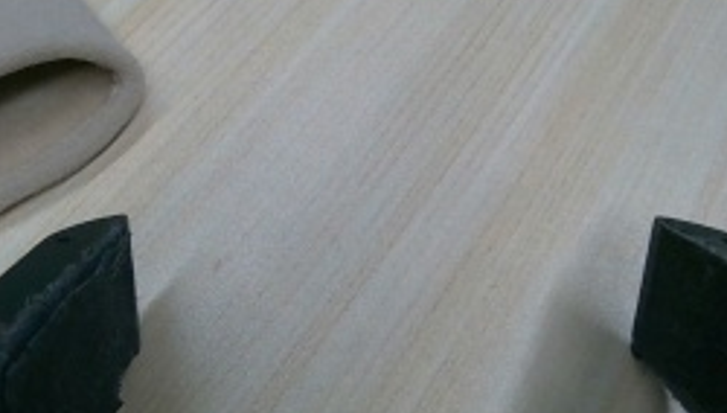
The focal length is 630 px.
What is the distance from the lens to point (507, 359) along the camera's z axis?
0.11 metres

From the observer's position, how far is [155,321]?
4.15 inches

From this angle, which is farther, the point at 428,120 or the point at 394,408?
the point at 428,120

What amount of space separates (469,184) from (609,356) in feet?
0.13

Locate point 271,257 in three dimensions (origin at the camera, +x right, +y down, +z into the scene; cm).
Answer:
(-1.6, 0.9, 11.2)

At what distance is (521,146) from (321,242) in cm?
4.4

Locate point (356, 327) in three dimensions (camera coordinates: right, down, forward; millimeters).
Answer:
(-1, 20, 107)

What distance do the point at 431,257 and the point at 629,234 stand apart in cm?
3.7

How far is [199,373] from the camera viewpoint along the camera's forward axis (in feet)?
0.33

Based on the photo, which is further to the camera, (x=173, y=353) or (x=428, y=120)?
(x=428, y=120)

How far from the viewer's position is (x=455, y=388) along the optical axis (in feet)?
0.34

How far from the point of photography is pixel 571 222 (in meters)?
0.12

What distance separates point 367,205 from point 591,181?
43 mm

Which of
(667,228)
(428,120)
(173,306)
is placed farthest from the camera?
(428,120)

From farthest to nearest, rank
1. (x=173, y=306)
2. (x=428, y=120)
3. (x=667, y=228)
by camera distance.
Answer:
(x=428, y=120), (x=173, y=306), (x=667, y=228)

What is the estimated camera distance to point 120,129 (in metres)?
0.12

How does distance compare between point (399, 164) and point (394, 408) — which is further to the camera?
point (399, 164)

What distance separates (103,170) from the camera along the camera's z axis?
11.9 centimetres

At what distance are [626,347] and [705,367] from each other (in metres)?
0.03

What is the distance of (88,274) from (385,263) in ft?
0.18

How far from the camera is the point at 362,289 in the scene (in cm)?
11.0

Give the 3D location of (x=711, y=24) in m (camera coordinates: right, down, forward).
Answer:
(0.076, -0.040, 0.142)

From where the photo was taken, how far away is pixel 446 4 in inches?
5.59
